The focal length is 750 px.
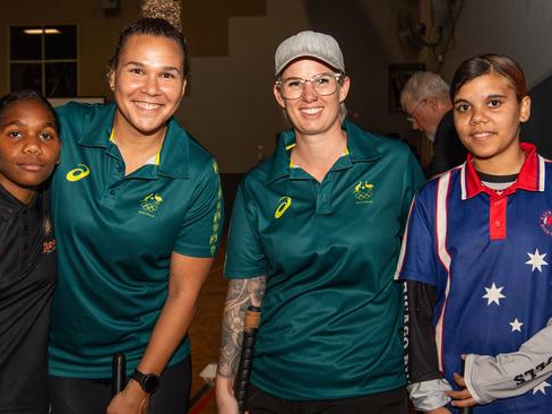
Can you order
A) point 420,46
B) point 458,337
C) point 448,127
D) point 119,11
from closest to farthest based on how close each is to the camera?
1. point 458,337
2. point 448,127
3. point 420,46
4. point 119,11

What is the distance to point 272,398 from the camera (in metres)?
2.03

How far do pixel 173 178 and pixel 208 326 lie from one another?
4.55 metres

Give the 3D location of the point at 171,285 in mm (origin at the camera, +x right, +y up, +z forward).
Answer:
(-303, -227, 2175)

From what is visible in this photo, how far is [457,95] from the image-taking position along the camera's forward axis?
6.76 ft

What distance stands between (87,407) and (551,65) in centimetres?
287

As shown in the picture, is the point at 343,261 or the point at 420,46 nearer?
the point at 343,261

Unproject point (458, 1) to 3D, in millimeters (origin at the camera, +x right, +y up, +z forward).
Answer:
(2125, 2390, 8864)

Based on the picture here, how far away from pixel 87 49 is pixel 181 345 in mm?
14931

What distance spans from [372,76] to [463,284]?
14218 millimetres

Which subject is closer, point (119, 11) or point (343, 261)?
point (343, 261)

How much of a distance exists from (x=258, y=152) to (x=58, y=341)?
45.6 ft

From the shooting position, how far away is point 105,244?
206 cm

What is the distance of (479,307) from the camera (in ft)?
6.25

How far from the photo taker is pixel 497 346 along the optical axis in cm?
189

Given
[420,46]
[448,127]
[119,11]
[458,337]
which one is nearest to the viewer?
[458,337]

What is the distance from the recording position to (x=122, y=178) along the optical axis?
6.95ft

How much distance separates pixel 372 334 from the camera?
197 cm

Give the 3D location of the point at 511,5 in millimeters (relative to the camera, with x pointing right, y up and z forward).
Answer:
(1578, 1352, 5110)

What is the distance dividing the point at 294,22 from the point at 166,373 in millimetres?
14489

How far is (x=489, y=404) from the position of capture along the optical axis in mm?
1901

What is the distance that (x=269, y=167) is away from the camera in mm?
2149

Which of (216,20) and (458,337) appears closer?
(458,337)
